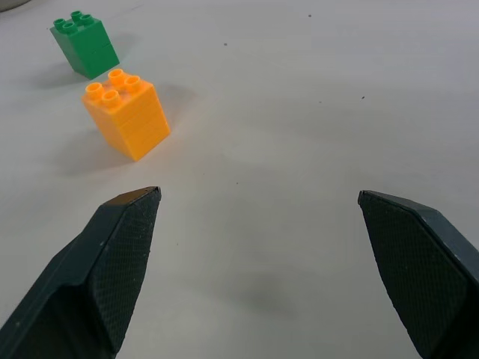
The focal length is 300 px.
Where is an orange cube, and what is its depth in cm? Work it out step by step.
Location: (123, 106)
Edge pixels: (108, 78), (151, 148)
Size in pixels = sqrt((151 - 108)^2 + (148 - 78)^2) = 82 px
Physical size ≈ 4.7 cm
Depth = focal length * physical size / size in pixels = 300 * 4.7 / 82 = 17.2 cm
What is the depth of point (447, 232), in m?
0.07
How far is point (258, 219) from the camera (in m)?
0.14
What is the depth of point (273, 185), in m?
0.15
